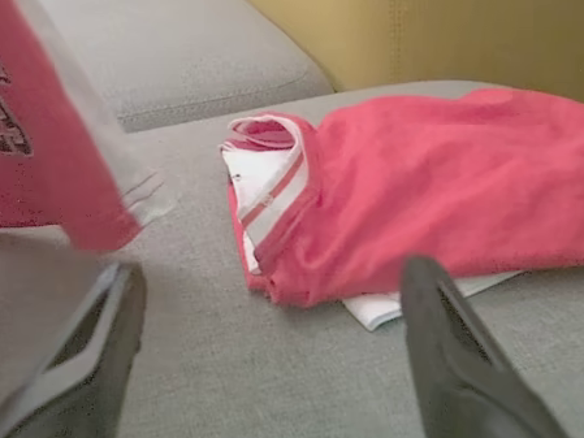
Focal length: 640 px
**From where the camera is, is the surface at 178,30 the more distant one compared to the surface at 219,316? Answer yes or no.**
Yes

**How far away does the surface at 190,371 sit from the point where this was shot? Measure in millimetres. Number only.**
240

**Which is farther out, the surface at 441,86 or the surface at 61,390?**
surface at 441,86

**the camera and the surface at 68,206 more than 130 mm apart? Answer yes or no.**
Yes

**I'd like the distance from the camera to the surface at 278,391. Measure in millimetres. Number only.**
230

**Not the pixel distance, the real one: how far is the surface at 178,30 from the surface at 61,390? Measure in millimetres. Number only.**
745

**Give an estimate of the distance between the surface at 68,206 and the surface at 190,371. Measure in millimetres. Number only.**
88

